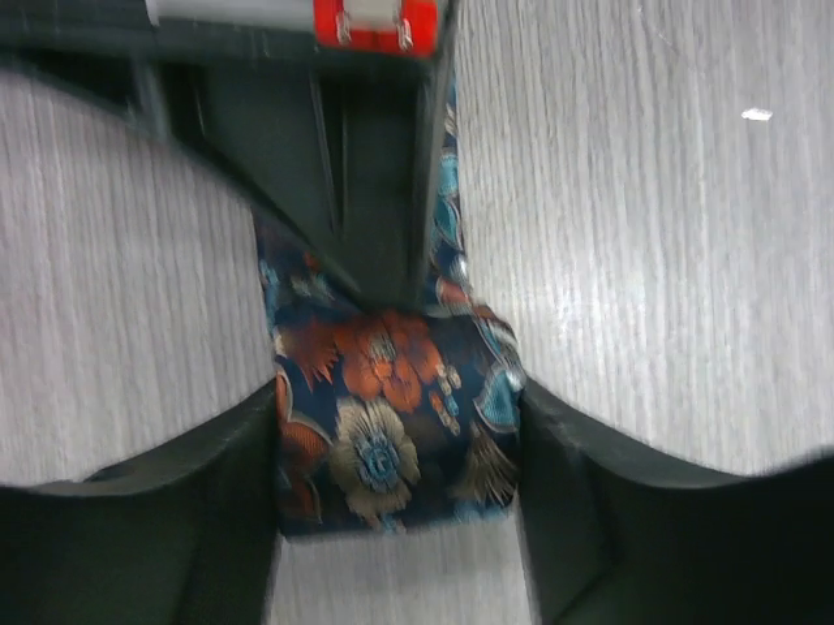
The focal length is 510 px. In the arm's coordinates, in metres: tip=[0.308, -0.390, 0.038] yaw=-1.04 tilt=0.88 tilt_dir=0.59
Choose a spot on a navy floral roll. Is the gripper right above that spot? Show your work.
Navy floral roll: at (398, 402)
Going straight down, the gripper lands at: (406, 377)
Offset right in the image ~ 0.001 m
Offset up in the image ~ -0.003 m
Image right, in the arm's axes = (cos(yaw), sin(yaw)) = (cos(-1.04), sin(-1.04)) = (0.506, -0.862)
Image up, in the arm's axes = (-sin(yaw), cos(yaw)) = (0.862, 0.506)
Move = offset right * image right + offset up * image up = 0.001 * (0.506, -0.862) + (-0.003) * (0.862, 0.506) = (-0.002, -0.002) m
Target = tip + move = (0.308, -0.390) + (-0.002, -0.002) = (0.306, -0.392) m
Distance to move = sqrt((-0.002)**2 + (-0.002)**2) = 0.003 m
Lined up (within 0.02 m)? 0.003 < 0.02, so yes
